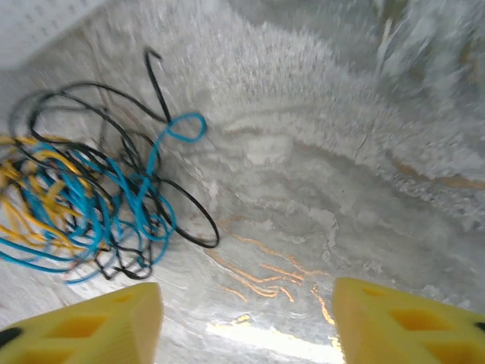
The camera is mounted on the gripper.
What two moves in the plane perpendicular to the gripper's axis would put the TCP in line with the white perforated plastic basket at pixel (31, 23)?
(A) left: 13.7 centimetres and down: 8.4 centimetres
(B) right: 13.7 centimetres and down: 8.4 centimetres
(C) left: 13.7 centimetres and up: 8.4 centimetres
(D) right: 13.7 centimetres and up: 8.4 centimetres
C

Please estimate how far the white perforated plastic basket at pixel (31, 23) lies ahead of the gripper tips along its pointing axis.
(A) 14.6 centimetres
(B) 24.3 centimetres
A

